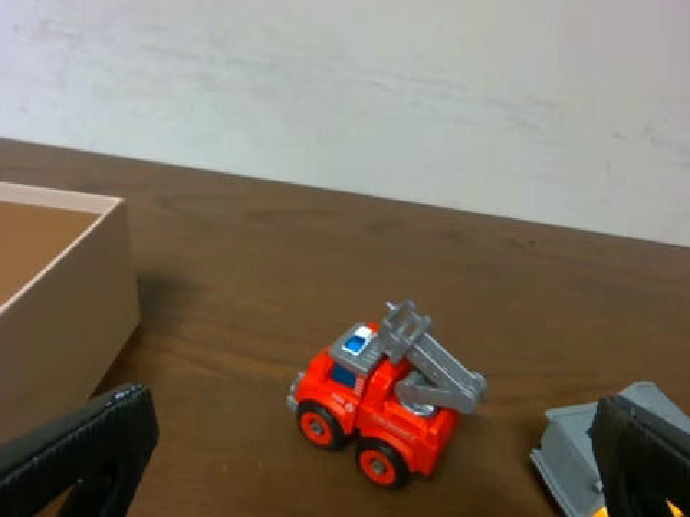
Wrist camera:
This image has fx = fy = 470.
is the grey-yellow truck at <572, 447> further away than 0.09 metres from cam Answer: Yes
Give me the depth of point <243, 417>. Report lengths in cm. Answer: About 29.7 centimetres
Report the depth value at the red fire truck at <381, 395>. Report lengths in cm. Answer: About 25.2 centimetres
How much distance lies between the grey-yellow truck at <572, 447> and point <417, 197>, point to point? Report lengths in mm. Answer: About 419 millimetres
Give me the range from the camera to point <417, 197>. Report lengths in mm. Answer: About 610 millimetres
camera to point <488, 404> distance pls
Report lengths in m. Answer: About 0.327 metres
